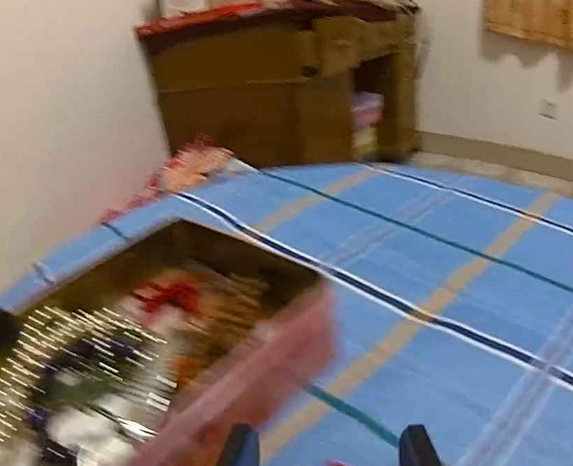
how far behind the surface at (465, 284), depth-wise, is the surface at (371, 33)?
by 123 cm
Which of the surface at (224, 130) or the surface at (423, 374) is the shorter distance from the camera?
The surface at (423, 374) sits closer.
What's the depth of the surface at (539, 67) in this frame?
I'd estimate 166 cm.
